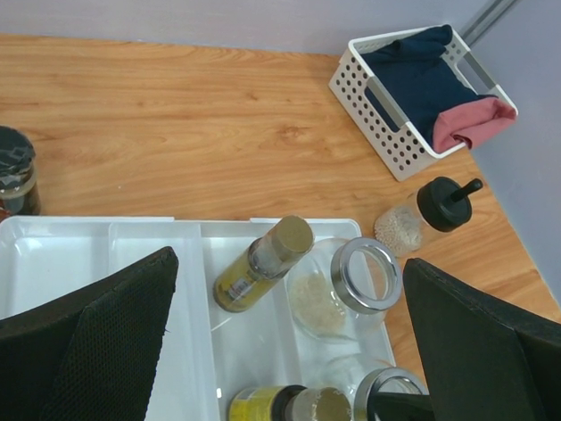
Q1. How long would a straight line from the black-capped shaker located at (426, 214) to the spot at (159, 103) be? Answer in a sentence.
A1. The distance of the black-capped shaker located at (426, 214) from the spot at (159, 103) is about 33.9 cm.

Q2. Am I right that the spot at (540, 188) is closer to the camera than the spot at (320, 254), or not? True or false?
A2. False

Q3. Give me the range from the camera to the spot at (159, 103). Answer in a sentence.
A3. Relative to the camera, the spot at (159, 103) sits at a depth of 46.5 cm.

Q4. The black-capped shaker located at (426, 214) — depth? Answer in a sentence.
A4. The picture puts the black-capped shaker located at (426, 214) at a depth of 42.9 cm.

